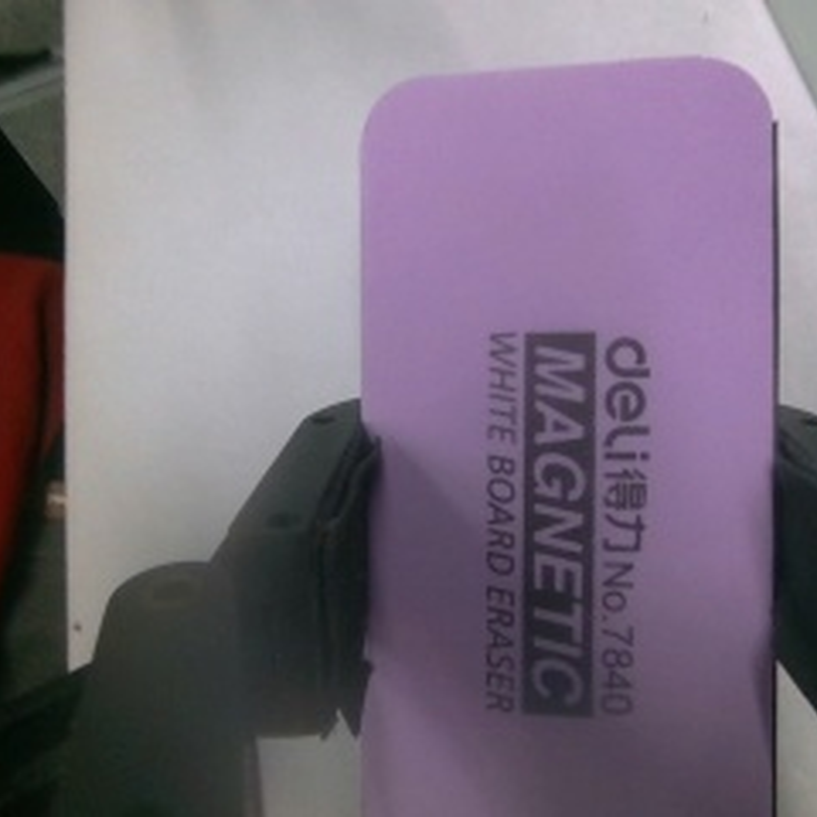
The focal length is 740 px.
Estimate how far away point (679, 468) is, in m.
0.086
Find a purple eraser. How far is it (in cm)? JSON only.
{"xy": [570, 182], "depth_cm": 8.8}
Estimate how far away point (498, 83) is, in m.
0.089
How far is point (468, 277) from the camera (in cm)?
9.0
